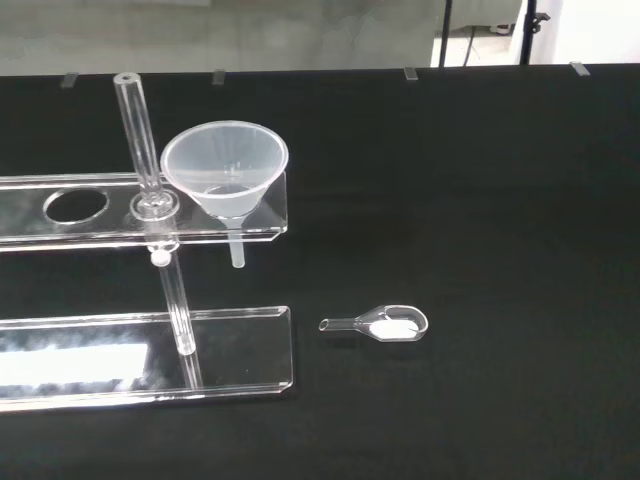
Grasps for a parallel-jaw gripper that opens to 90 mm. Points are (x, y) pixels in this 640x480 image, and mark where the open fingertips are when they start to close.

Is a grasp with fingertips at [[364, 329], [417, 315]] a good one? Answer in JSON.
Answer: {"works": false, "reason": "slips"}

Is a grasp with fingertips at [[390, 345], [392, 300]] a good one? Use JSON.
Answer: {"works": true}

